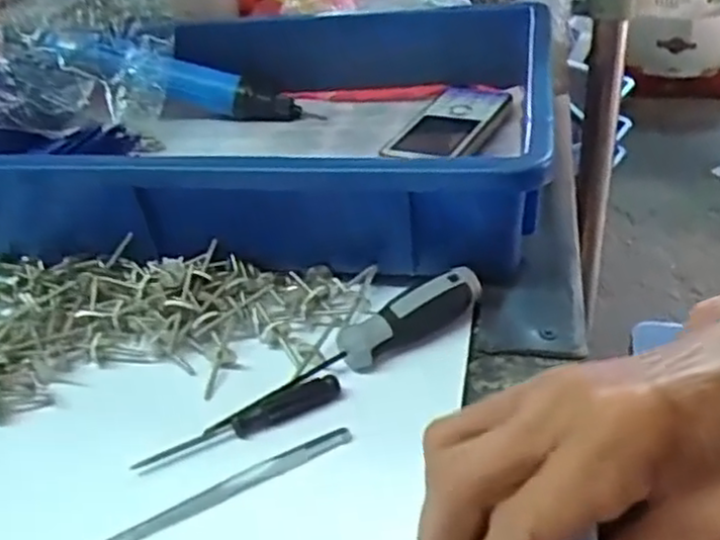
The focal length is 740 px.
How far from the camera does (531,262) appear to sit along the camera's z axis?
0.412 metres

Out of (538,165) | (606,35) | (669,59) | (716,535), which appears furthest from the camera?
(669,59)

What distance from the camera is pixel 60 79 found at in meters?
0.602

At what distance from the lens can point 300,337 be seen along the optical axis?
38.2 cm

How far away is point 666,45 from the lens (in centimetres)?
237.7

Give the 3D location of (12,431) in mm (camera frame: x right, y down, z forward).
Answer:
(-160, 75, 341)

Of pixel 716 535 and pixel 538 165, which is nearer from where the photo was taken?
pixel 716 535

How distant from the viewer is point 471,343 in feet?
1.179

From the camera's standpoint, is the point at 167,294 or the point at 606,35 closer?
the point at 167,294

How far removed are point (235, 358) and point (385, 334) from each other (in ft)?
0.253

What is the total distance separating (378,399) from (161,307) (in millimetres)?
125

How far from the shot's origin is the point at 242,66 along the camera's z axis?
24.86 inches

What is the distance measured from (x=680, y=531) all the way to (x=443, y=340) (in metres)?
0.170

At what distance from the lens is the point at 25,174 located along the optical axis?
40.7 centimetres

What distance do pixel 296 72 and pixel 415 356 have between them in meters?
0.363

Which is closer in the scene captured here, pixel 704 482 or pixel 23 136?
pixel 704 482

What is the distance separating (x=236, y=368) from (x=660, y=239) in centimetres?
157.3

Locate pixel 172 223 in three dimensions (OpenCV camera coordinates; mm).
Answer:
(-104, -26, 410)

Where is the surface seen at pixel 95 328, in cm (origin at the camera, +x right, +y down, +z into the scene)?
(-13.6, 3.0, 38.0)

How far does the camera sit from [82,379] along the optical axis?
366mm

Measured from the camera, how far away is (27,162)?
40.3 cm

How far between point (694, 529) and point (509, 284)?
20.8cm

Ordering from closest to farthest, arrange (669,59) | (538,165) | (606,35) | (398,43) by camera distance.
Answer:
(538,165) < (398,43) < (606,35) < (669,59)
